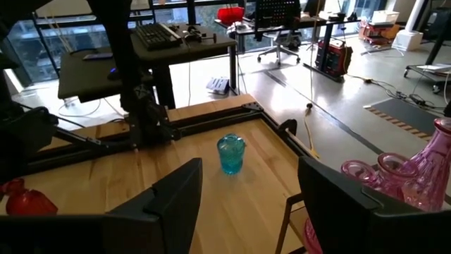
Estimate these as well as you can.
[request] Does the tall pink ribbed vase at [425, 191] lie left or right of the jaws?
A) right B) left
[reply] A) right
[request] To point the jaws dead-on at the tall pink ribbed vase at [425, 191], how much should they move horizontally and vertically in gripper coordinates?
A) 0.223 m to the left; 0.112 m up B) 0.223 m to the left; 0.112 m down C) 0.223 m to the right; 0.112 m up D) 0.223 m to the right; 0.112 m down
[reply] D) 0.223 m to the right; 0.112 m down
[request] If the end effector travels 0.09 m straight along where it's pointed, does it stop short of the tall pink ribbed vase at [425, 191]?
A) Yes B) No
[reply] A) Yes
